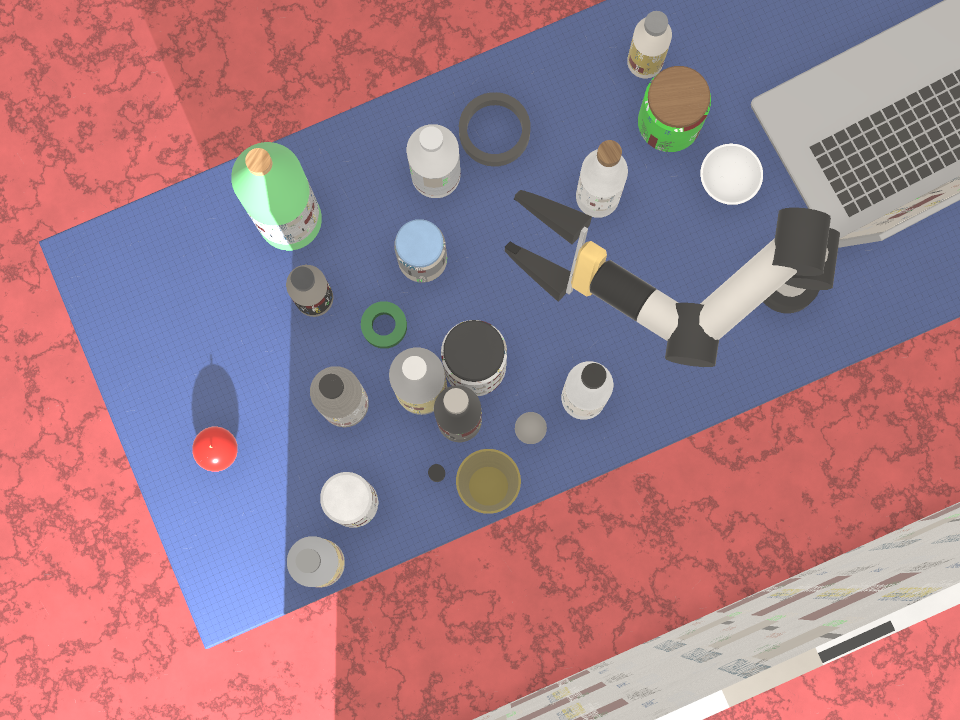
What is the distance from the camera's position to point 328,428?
2.228 m

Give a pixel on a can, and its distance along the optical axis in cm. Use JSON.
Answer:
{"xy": [349, 500], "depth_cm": 209.3}

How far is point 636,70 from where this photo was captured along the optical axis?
227.2 centimetres

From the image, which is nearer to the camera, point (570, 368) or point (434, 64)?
point (570, 368)

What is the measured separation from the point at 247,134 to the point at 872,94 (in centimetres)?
125.3

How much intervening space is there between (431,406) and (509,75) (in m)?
0.485

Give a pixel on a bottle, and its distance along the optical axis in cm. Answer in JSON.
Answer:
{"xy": [417, 379], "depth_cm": 202.4}

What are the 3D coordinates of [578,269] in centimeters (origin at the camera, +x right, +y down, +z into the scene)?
(12.5, -11.5, 210.5)

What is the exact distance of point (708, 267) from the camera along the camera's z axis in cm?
225.6

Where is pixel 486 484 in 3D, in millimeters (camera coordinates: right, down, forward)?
(9, 166, 2213)

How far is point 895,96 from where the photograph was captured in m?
2.275

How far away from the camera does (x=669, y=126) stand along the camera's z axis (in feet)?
7.118

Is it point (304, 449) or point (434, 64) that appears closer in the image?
point (304, 449)

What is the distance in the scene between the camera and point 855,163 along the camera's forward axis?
7.418 ft

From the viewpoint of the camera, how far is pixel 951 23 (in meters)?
2.289

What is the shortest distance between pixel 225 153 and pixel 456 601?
925 mm

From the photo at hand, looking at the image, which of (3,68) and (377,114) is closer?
(377,114)

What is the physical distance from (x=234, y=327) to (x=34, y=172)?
0.995 m

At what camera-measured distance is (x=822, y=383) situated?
2.996 metres
